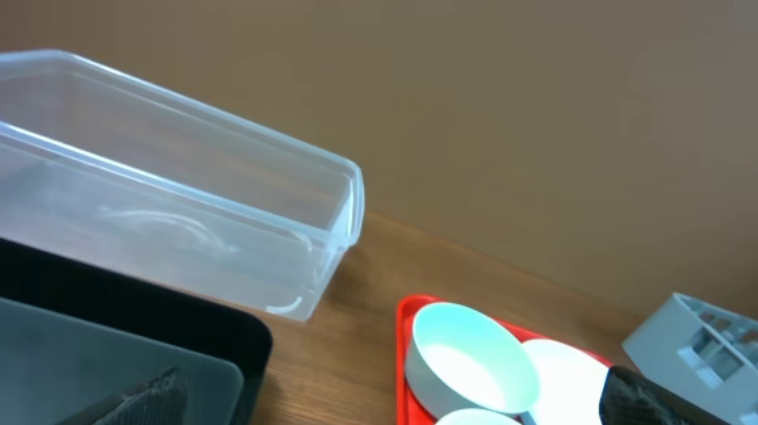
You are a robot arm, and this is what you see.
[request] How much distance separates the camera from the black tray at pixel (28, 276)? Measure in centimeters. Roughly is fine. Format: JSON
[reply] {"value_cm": 27}
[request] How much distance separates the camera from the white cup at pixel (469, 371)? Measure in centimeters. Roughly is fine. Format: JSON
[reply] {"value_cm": 39}
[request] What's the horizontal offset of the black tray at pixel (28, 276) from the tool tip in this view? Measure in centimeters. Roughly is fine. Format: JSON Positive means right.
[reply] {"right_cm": -23}
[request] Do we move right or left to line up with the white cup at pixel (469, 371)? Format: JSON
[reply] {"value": "right"}
